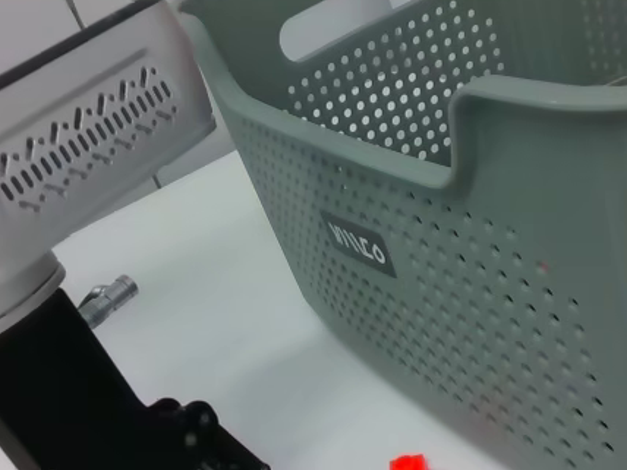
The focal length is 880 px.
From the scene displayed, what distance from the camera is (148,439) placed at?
0.310 meters

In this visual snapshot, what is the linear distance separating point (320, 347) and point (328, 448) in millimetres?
83

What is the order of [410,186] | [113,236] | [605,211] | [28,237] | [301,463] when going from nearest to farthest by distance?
[605,211] < [28,237] < [410,186] < [301,463] < [113,236]

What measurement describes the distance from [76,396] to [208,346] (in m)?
0.252

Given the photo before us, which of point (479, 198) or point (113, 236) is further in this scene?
point (113, 236)

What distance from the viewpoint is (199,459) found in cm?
33.3

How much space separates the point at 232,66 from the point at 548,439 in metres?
0.276

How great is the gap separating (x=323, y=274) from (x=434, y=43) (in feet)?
0.625

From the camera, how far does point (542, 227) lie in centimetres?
25.5

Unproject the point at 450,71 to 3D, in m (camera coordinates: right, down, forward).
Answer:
(0.087, -0.104, 0.566)

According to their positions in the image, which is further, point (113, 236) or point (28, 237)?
point (113, 236)

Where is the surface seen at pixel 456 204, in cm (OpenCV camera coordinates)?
(4.6, -1.0, 28.6)

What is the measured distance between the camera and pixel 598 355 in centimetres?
26.7

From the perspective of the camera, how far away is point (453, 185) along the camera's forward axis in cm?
27.5

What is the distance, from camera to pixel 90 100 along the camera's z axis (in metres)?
0.266

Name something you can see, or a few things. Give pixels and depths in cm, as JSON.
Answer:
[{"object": "grey-green storage bin", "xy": [544, 274], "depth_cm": 26.7}]

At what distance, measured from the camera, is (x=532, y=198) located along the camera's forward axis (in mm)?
250

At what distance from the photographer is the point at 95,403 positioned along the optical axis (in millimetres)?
295
